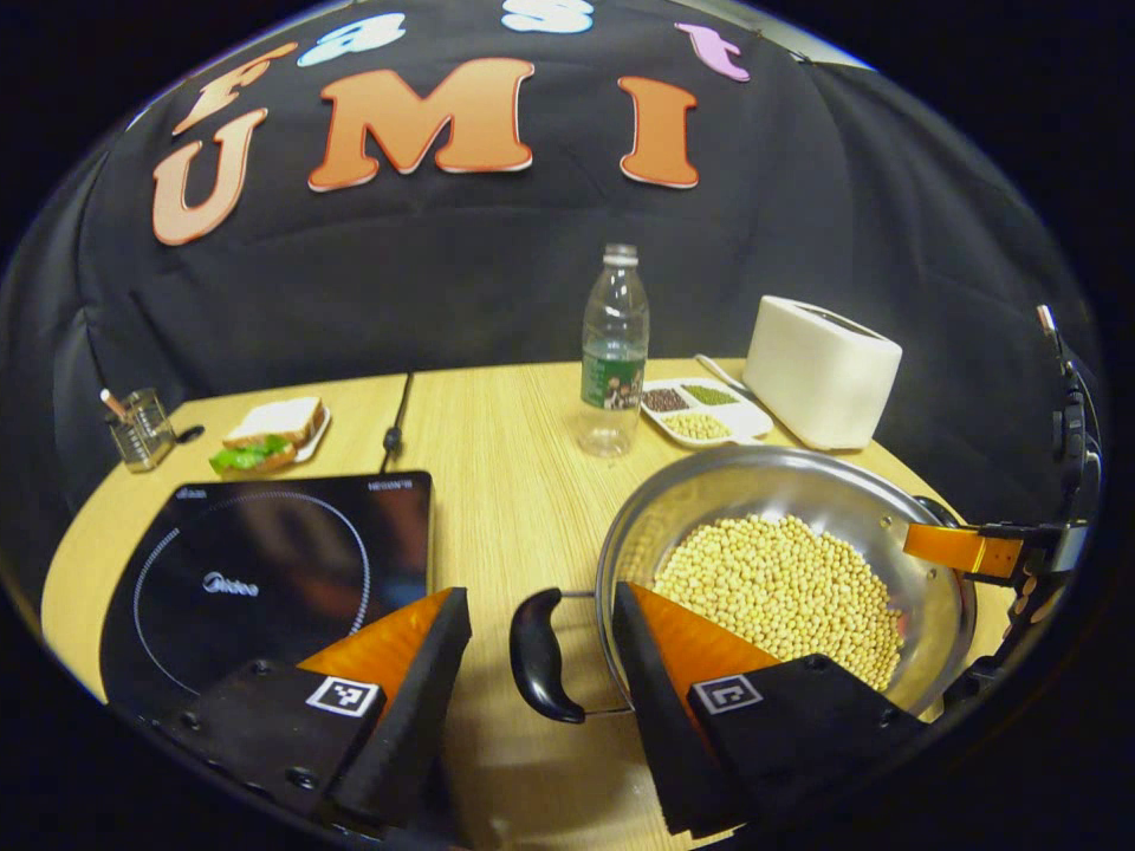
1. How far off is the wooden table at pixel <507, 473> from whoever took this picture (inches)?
About 14.7 in
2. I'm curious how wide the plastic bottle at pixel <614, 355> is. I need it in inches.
About 2.4 in
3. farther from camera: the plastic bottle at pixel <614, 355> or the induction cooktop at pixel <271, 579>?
The plastic bottle
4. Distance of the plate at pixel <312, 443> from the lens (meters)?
About 0.407 m
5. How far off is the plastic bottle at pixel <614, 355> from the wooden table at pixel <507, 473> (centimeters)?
About 16.5 cm
